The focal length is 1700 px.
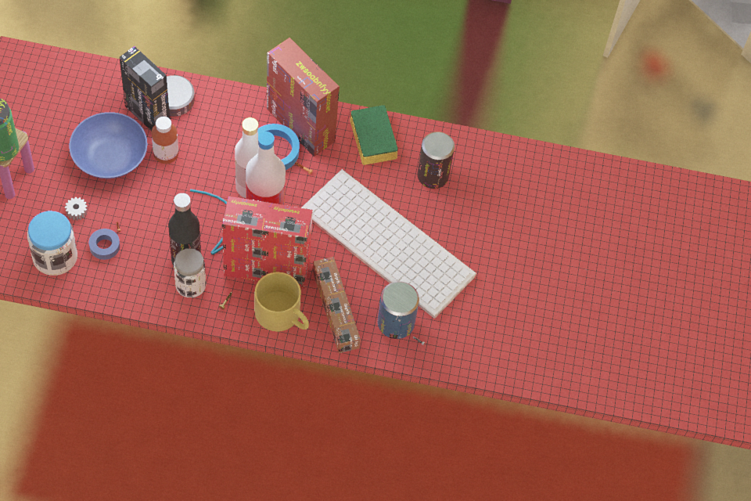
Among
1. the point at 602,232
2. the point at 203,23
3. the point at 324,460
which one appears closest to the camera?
the point at 602,232

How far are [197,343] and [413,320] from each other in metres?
0.885

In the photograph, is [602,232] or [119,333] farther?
[119,333]

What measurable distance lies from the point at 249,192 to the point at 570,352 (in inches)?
27.63

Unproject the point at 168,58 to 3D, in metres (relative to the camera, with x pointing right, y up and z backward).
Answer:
(-0.535, 0.497, -4.400)

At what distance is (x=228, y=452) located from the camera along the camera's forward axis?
3.887m

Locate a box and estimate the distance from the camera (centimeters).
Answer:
(302, 96), 338.1 centimeters

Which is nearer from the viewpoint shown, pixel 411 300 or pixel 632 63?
pixel 411 300

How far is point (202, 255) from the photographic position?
327.5 cm

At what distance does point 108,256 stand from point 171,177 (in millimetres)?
225

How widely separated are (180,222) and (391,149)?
51.0 centimetres

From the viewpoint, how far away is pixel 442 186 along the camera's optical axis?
3.498 metres

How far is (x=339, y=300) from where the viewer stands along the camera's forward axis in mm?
3314

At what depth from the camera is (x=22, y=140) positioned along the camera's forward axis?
3344mm

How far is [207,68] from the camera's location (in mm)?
4393

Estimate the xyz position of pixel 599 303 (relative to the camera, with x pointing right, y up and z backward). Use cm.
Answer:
(44.7, -10.5, -339.5)

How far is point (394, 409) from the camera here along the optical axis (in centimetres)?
396.5

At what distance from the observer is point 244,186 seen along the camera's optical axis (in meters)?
3.422
